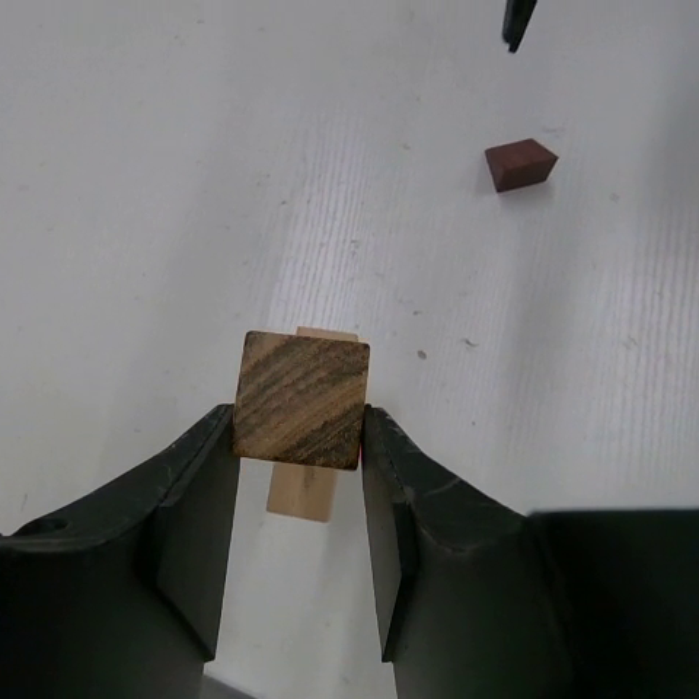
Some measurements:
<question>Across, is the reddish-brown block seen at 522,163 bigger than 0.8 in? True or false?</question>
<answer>True.</answer>
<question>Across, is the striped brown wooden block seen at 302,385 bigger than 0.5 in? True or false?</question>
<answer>True.</answer>
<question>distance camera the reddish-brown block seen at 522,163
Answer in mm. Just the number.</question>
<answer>312</answer>
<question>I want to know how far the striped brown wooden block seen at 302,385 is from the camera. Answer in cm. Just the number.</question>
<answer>13.1</answer>
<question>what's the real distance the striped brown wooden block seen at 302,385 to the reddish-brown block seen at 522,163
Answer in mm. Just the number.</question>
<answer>243</answer>
